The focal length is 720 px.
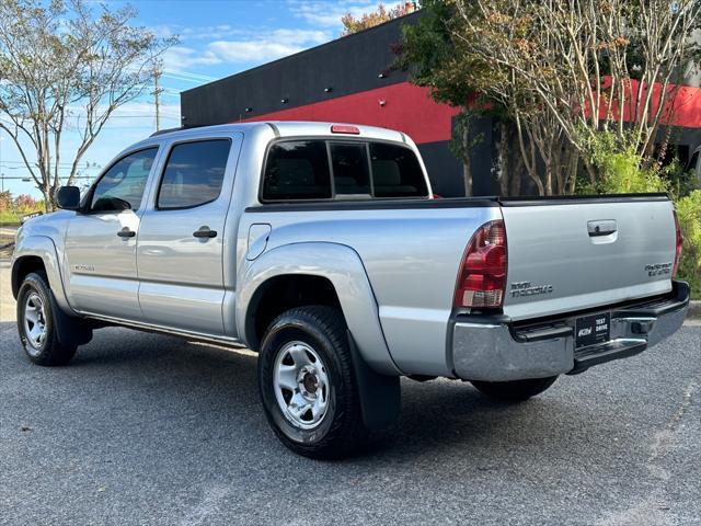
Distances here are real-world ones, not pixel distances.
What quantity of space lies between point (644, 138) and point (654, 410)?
9.24 meters

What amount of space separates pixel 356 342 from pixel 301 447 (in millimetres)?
729

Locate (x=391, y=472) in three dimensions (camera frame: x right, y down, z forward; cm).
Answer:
(23, 115, 395)

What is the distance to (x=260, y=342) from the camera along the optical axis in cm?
462

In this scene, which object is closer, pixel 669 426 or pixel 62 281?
pixel 669 426

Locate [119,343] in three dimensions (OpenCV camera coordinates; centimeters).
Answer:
(-247, 86, 771)

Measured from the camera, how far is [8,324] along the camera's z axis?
8.95 metres

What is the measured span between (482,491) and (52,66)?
19456mm

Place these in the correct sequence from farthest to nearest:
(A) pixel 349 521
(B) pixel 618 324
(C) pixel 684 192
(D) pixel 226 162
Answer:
1. (C) pixel 684 192
2. (D) pixel 226 162
3. (B) pixel 618 324
4. (A) pixel 349 521

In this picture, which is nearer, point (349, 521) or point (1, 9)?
point (349, 521)

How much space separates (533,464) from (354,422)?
1.05 meters

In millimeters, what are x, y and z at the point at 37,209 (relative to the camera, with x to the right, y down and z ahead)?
(-14194, -2411, 32688)

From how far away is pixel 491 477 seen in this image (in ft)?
12.7

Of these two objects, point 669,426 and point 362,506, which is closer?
point 362,506

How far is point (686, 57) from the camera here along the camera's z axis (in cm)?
1466

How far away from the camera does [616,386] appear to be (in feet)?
18.5

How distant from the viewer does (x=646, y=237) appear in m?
4.15

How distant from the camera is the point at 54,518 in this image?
3422 mm

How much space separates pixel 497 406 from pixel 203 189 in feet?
8.55

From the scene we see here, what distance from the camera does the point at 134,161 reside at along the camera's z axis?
575 centimetres

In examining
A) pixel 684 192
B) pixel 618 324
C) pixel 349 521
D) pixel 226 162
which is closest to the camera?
pixel 349 521

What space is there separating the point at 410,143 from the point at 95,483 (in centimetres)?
347

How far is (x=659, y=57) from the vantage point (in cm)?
1171
